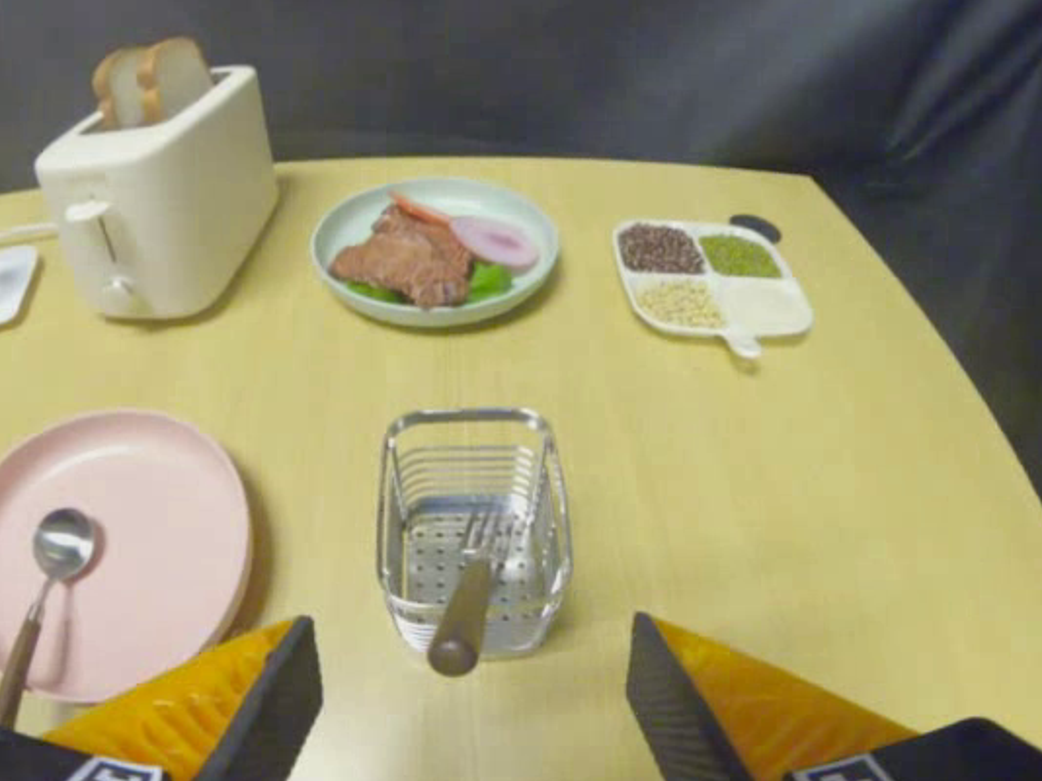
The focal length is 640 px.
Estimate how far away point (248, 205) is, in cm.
52.5
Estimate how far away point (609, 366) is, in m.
0.458
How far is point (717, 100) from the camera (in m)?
0.691
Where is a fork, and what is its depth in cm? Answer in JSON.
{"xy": [467, 606], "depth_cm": 18.8}
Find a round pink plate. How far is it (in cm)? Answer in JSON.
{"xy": [129, 465], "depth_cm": 36.1}
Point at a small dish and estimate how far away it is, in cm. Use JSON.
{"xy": [457, 196], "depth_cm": 59.3}
